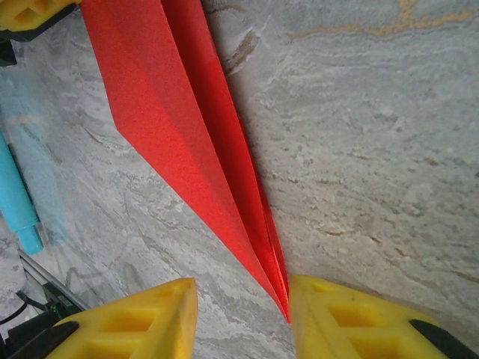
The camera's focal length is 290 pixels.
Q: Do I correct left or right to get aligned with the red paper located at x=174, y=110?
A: Hmm, left.
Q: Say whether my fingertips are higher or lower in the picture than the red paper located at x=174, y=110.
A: In the picture, the fingertips appear lower than the red paper located at x=174, y=110.
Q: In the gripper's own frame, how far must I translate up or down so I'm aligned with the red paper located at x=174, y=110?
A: Move 45 mm up.
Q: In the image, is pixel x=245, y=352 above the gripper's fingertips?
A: No.
